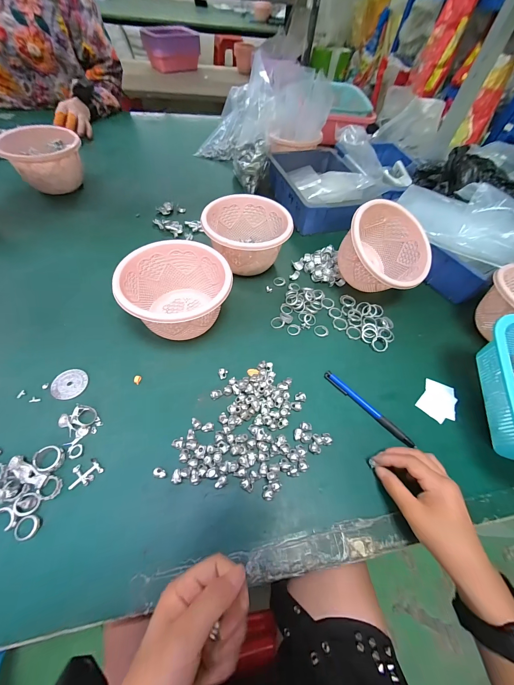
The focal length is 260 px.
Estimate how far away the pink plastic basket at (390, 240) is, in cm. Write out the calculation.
Opposite edges: (337, 255), (431, 254)
Actual span across the line of sight: about 16.3 cm
Apparent span = sqrt((431 - 337)^2 + (255 - 254)^2) = 94 px
Depth = focal length * actual span / apparent span = 260 * 16.3 / 94 = 45.1 cm
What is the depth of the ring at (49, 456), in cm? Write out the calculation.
Opposite edges: (32, 459), (64, 459)
Actual span across the line of sight: about 3.6 cm
Apparent span = 64 - 32 = 32 px
Depth = focal length * actual span / apparent span = 260 * 3.6 / 32 = 29.2 cm
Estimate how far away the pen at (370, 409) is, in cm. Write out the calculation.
Opposite edges: (325, 372), (415, 448)
Actual span across the line of sight: about 15.9 cm
Apparent span = sqrt((415 - 325)^2 + (448 - 372)^2) = 118 px
Depth = focal length * actual span / apparent span = 260 * 15.9 / 118 = 35.0 cm
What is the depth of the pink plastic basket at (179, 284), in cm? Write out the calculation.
Opposite edges: (112, 288), (231, 288)
Actual span across the line of sight: about 17.8 cm
Apparent span = 231 - 112 = 119 px
Depth = focal length * actual span / apparent span = 260 * 17.8 / 119 = 38.9 cm
